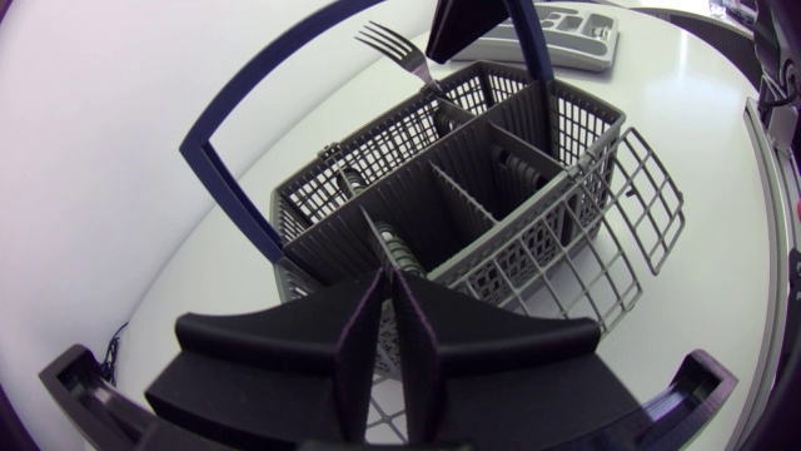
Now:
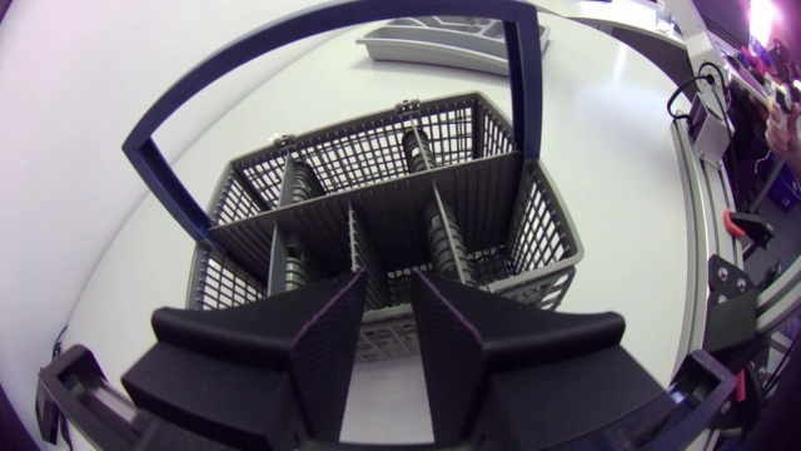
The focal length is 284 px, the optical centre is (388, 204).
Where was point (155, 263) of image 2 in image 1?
[228, 266]
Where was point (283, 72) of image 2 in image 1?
[357, 77]
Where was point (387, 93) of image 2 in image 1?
hidden
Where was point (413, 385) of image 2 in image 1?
hidden
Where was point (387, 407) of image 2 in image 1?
hidden
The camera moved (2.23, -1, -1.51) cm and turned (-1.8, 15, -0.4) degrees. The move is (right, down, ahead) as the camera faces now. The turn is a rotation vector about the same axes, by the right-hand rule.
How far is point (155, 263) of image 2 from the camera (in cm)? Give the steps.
In image 1: (228, 266)
Lens distortion: too large to triangulate
Depth by eye ≈ 33.2 cm
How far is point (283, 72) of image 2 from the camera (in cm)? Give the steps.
In image 1: (357, 77)
Lens distortion: too large to triangulate
Depth by eye ≈ 66.0 cm
